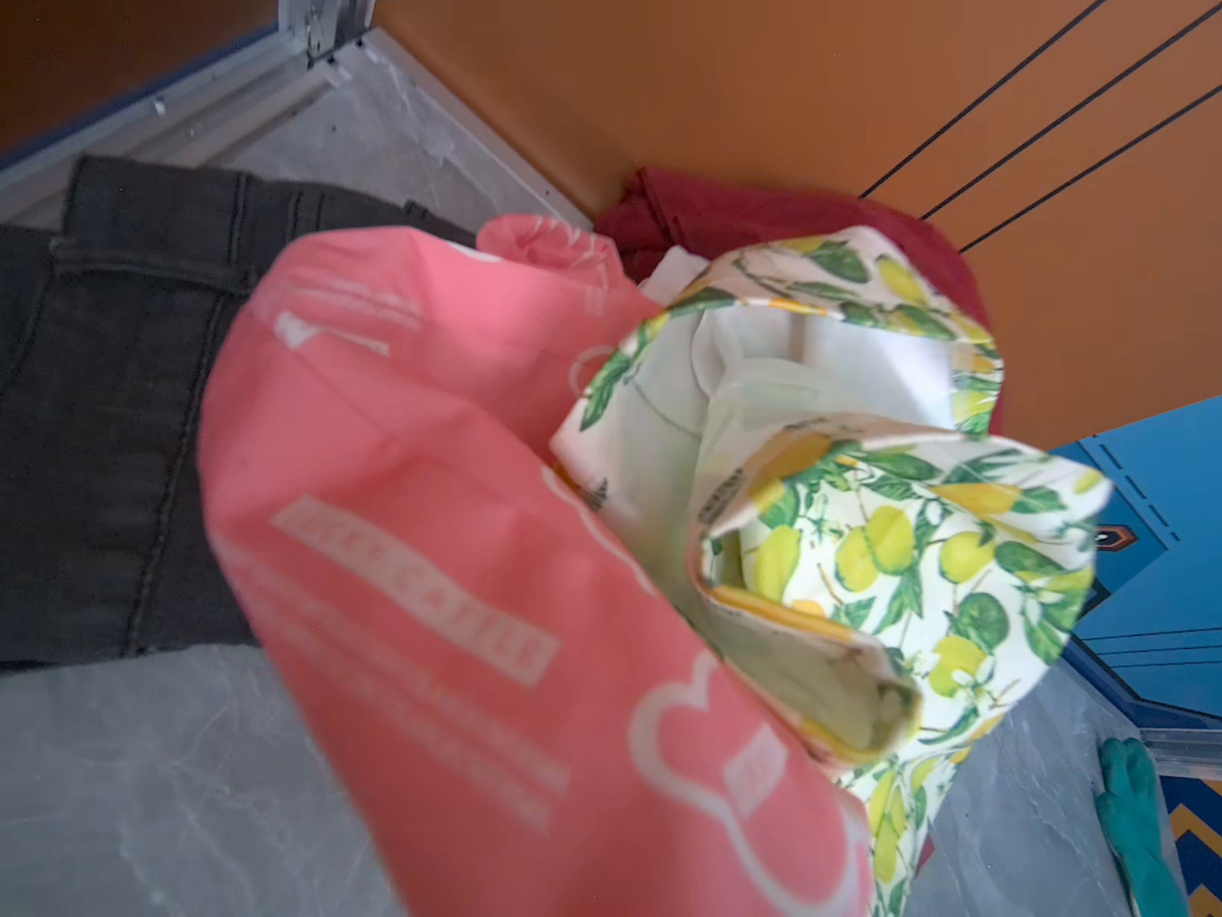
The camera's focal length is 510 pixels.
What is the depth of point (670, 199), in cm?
35.4
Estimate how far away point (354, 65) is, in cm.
32.3
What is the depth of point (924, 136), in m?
0.311
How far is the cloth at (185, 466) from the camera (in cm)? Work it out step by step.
Actual span: about 16.3 cm
Opposite edges: (176, 647), (200, 170)
Span in pixels = sqrt((200 - 176)^2 + (647 - 170)^2) = 478 px
Distance = focal length * actual span / span in pixels = 510 * 16.3 / 478 = 17.4 cm
